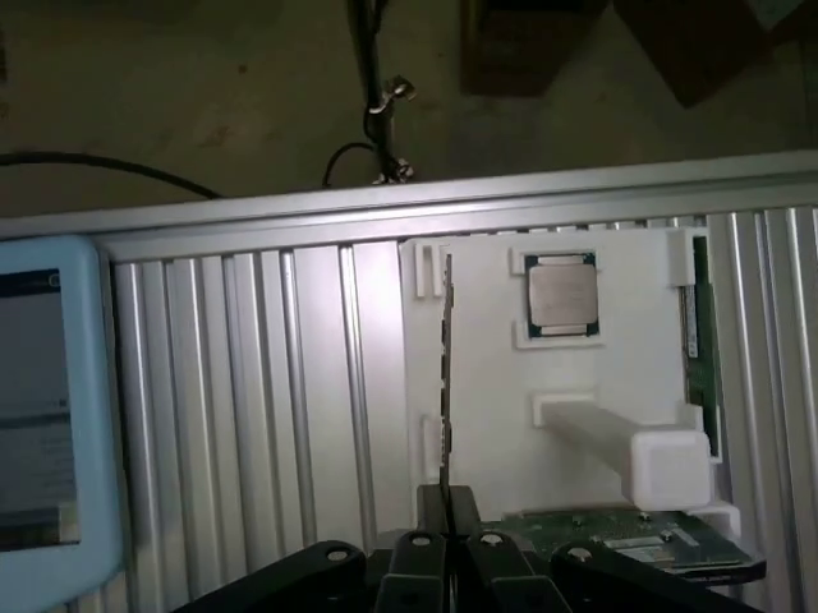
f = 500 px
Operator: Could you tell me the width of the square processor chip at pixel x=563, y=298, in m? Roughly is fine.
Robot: about 0.04 metres
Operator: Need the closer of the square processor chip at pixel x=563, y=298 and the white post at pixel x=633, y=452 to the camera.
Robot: the white post
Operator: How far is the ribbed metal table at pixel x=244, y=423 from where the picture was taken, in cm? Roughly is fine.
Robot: about 33 centimetres
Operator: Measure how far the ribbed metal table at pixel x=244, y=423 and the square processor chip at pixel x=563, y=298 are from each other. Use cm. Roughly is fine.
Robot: about 22 centimetres
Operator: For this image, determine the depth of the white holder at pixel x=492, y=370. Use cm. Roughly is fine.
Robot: about 33 centimetres
